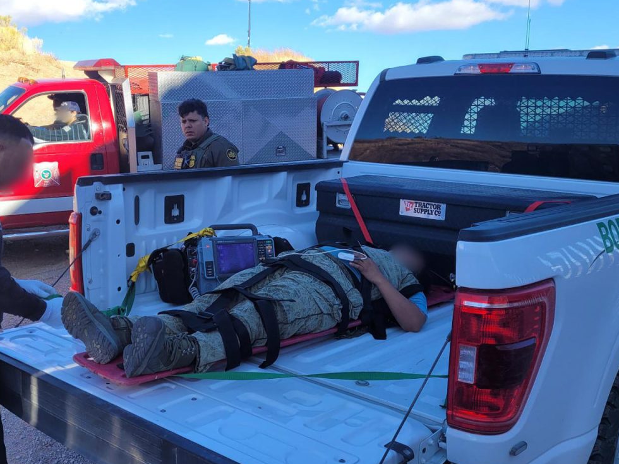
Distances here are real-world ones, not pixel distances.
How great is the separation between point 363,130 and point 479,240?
9.34 ft

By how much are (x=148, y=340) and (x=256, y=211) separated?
5.70 feet

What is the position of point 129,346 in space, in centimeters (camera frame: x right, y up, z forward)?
(-71, -45, 273)

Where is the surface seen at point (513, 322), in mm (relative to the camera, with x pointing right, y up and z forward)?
(601, -271, 2142)

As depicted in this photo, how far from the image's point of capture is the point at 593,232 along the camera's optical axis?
244 cm

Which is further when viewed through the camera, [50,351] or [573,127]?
[573,127]

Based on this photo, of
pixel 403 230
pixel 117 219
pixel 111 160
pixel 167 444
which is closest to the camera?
pixel 167 444

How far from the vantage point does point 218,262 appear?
376 cm

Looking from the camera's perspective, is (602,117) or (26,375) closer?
(26,375)

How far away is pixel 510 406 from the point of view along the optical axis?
7.28ft

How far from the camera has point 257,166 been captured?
426 centimetres

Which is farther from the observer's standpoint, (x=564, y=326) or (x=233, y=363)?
(x=233, y=363)

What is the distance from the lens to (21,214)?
7985 mm

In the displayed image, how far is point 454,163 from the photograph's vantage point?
433 centimetres

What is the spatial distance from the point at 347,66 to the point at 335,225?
1020 cm

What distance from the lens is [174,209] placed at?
3820 mm

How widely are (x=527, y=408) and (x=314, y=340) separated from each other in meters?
1.42

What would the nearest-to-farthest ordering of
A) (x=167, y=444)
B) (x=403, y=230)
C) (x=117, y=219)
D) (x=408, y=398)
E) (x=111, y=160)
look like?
(x=167, y=444) < (x=408, y=398) < (x=117, y=219) < (x=403, y=230) < (x=111, y=160)

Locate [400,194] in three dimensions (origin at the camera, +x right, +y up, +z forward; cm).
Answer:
(51, 21, 411)

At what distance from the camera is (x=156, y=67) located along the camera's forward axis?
11.4 m

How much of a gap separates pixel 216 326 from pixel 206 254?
0.75m

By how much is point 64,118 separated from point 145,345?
625cm

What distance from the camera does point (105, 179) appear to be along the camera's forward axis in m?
3.35
